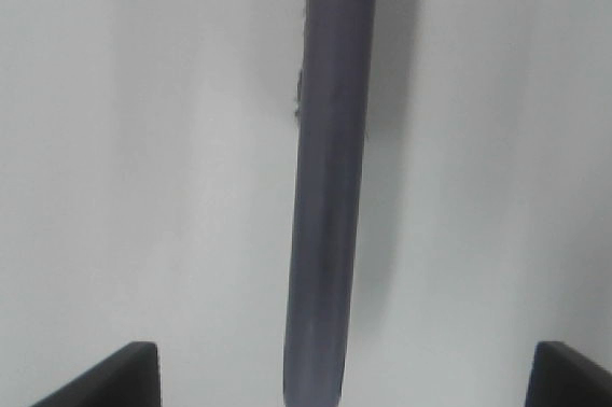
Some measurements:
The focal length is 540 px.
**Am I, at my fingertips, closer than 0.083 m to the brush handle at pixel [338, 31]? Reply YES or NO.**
NO

